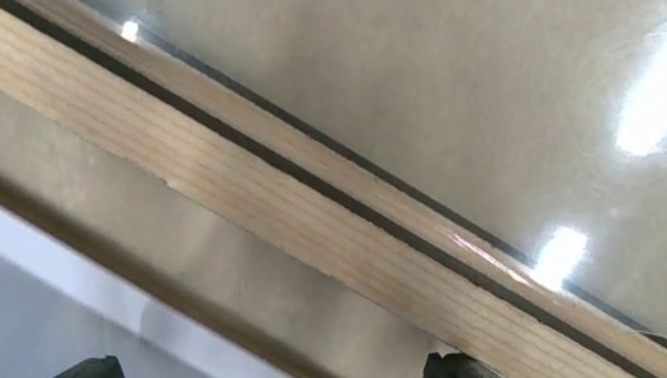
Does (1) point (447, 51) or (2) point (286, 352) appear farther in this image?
(2) point (286, 352)

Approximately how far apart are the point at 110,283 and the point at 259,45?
0.067 metres

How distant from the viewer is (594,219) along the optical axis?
0.469 feet

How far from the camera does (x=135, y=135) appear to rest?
140 mm

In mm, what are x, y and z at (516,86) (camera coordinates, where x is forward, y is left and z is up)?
(136, -36, 20)

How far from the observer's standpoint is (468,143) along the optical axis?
14.0cm

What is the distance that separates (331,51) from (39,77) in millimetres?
61

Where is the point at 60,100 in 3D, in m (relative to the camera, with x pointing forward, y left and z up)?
(0.139, 0.058, 0.019)

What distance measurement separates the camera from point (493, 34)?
13.3 centimetres

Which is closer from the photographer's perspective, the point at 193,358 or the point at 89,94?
the point at 89,94

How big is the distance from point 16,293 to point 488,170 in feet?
0.381

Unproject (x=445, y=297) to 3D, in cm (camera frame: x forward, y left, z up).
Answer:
(14.6, -2.5, -2.4)

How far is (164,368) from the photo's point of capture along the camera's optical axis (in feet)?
0.530

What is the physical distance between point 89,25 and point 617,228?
0.119 meters

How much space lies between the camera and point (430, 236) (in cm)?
14.5

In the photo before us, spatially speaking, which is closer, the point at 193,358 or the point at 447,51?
the point at 447,51

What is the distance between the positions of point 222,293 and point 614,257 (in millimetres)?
89

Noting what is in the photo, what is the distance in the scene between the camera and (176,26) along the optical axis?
136 millimetres

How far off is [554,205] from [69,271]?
11.2 centimetres

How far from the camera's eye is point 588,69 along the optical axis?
0.133 metres

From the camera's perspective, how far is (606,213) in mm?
142
